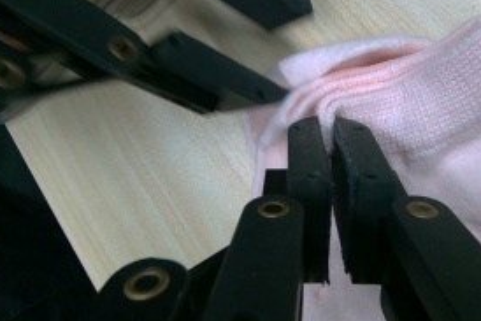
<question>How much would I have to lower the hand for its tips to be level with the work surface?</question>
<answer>2.2 centimeters.</answer>
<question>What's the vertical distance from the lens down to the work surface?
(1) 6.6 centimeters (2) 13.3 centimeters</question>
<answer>2</answer>
